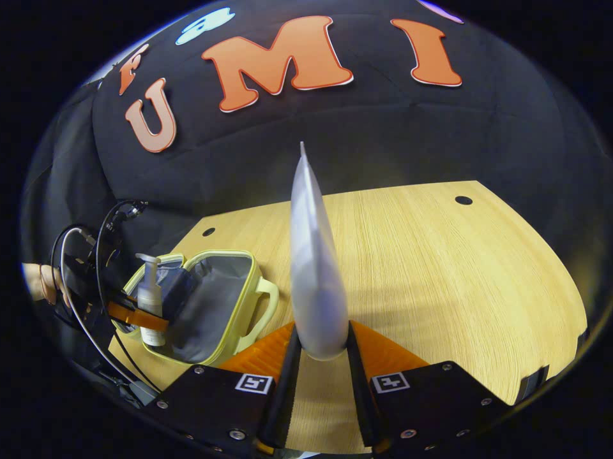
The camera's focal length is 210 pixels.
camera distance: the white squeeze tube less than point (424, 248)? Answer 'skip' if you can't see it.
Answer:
Yes
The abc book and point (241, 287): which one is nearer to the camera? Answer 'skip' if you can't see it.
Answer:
skip
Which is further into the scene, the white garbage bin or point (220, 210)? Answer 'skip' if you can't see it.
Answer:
skip
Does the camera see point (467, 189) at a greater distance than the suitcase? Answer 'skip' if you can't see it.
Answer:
Yes
